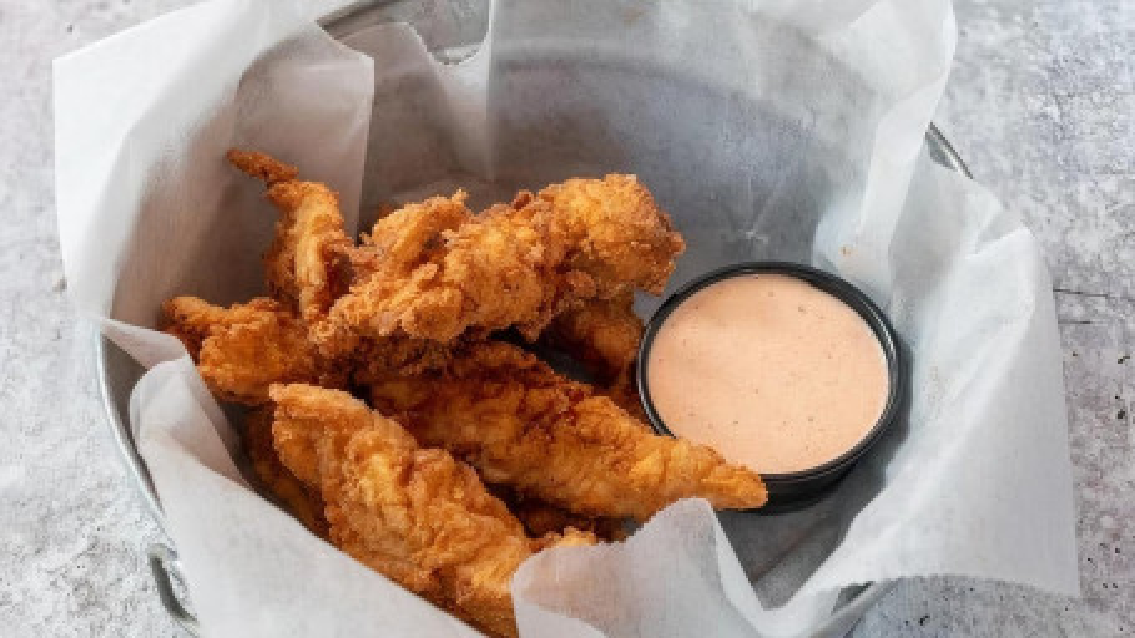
Which of these two is further from the camera: the surface at (996,547), the surface at (744,399)?
Comparing the surface at (996,547) with the surface at (744,399), the object at greater depth is the surface at (744,399).
How far away does the black dipping sauce cup sit from the point where this was shot?
The black dipping sauce cup has a depth from the camera of 568 millimeters.
Using depth, how far is the surface at (996,547) from the black dipping sauce cup at (864,307)?
The 3D distance between the surface at (996,547) and the black dipping sauce cup at (864,307) comes to 120 millimeters.
What's the camera depth reading for the creamy orange dipping sauce?
Along the camera's viewing axis, the creamy orange dipping sauce is 557 millimeters out.
In the actual world, the creamy orange dipping sauce at (767,372) is how far from the surface at (442,265)?
The estimated distance from the surface at (442,265) to the creamy orange dipping sauce at (767,372) is 98 millimeters.
Give the 3D distance separating the surface at (597,467) and the surface at (744,399).
The estimated distance from the surface at (744,399) to the surface at (597,467) is 54 millimeters.
